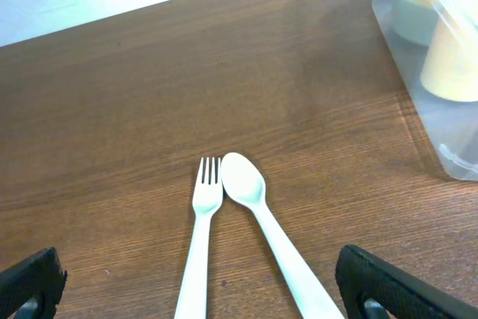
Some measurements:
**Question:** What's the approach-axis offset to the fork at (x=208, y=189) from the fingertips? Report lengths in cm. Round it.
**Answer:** 14 centimetres

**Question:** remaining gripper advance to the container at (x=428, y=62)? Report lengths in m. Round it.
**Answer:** 0.21 metres

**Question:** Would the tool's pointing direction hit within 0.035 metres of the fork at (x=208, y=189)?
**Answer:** no

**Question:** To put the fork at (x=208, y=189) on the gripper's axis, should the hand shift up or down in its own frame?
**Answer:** down

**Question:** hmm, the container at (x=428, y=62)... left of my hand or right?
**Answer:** right

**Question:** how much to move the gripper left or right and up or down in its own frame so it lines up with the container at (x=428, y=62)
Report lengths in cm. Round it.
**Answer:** right 21 centimetres and up 4 centimetres

